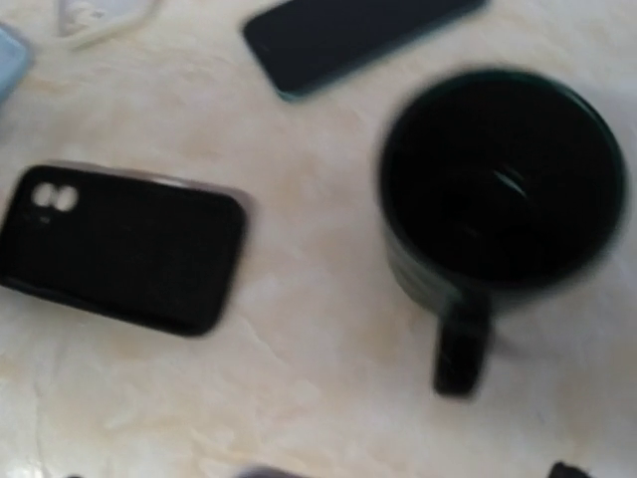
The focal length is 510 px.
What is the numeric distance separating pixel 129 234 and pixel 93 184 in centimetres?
4.3

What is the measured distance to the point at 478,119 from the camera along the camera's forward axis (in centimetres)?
20.3

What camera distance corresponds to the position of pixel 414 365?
0.231 m

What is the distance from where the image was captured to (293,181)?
269 mm

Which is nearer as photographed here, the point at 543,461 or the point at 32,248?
the point at 543,461

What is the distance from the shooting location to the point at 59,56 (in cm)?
32.7

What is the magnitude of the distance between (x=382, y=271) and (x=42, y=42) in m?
0.298

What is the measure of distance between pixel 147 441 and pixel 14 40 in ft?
0.996

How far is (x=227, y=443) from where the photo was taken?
232 mm

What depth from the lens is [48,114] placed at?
1.022ft

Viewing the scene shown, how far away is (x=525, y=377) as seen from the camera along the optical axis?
22.1 centimetres

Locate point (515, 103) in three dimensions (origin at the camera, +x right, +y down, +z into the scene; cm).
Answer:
(7.9, -5.3, 18.7)

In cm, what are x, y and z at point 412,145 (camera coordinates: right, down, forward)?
(4.0, -3.8, 20.1)

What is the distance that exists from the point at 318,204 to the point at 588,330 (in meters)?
0.149

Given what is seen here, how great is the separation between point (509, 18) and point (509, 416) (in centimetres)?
22.8

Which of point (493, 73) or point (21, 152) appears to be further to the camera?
point (21, 152)

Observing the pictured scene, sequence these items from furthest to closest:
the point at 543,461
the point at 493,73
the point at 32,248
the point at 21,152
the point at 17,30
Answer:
the point at 17,30 → the point at 21,152 → the point at 32,248 → the point at 543,461 → the point at 493,73

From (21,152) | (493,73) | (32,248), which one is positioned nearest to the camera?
(493,73)

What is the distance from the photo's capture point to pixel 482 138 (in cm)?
21.6

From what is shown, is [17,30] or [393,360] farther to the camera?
[17,30]

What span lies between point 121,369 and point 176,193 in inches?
3.86

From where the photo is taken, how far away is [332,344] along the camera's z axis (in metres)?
0.239

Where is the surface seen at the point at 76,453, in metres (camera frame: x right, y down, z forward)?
(-0.124, 0.112, 0.240)
